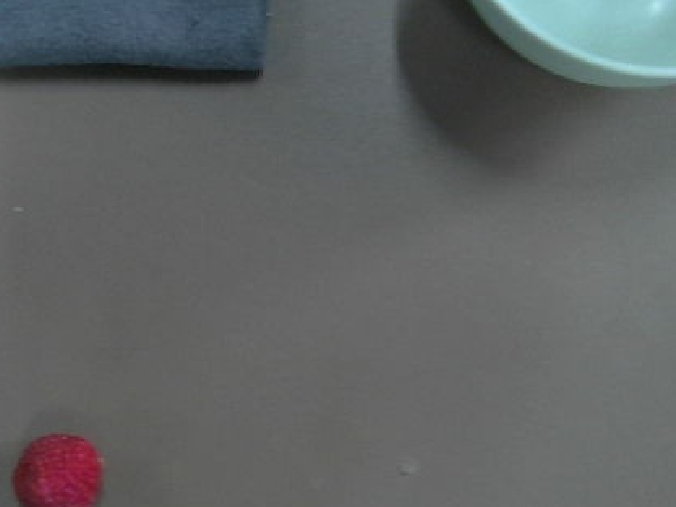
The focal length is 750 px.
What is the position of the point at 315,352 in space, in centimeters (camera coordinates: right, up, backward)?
(-0.9, -3.8, -28.6)

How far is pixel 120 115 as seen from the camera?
294 mm

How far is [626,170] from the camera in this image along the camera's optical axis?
0.299 metres

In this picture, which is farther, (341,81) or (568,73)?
(341,81)

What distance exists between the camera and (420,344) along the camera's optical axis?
28.8cm

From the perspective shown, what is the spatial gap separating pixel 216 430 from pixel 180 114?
4.91 inches

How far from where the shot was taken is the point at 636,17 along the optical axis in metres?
0.301

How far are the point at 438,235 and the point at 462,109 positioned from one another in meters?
0.051

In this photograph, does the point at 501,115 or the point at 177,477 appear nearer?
the point at 177,477

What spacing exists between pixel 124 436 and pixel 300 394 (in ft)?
0.229

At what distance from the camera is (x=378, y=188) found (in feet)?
0.966

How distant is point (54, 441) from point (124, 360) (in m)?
0.040

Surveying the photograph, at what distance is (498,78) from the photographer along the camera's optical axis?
0.990 feet

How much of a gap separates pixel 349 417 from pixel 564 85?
0.502 feet

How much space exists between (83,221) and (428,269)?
0.136m

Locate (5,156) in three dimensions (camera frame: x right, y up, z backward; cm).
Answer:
(-13.3, 3.9, -29.1)

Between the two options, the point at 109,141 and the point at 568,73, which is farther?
the point at 109,141

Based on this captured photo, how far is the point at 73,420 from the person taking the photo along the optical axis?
279 millimetres

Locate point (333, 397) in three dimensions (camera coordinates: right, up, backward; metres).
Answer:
(-0.002, -0.055, -0.284)

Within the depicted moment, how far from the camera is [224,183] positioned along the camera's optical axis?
293 mm

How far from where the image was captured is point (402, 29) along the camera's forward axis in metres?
0.303
